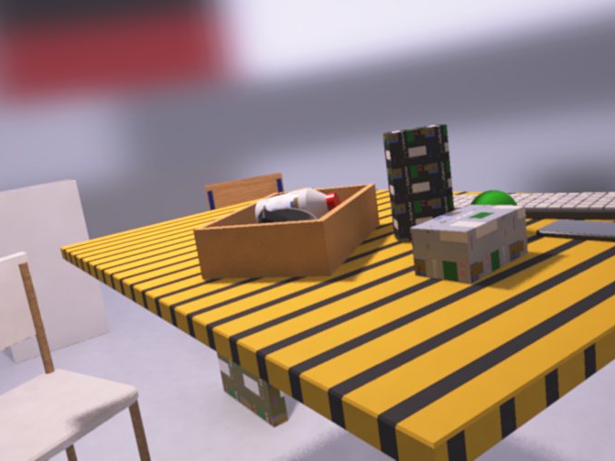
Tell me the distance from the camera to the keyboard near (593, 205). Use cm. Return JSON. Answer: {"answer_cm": 81.2}
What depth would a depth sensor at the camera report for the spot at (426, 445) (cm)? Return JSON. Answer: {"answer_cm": 33.4}
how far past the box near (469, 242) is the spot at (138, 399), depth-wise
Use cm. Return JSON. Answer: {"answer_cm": 173.8}
